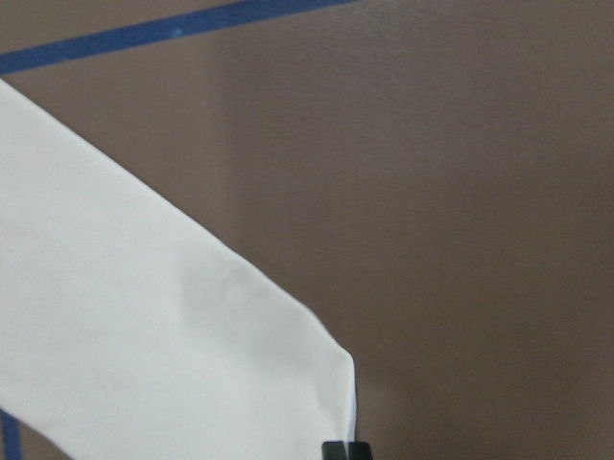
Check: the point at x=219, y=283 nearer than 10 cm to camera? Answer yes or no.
no

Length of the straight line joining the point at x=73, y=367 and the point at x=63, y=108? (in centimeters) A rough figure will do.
Roughly 13 cm.

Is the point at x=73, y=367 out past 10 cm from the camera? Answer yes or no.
yes

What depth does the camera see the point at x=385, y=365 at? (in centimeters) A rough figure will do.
The camera is 20 cm from the point at x=385, y=365.

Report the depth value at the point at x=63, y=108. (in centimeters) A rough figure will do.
22 cm from the camera.

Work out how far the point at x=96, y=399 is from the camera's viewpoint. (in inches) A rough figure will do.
It's about 9 in away.

